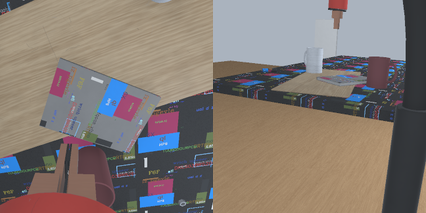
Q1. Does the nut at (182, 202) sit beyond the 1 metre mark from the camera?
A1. no

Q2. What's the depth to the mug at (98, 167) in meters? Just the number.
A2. 0.309

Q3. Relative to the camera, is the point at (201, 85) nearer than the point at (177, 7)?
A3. no

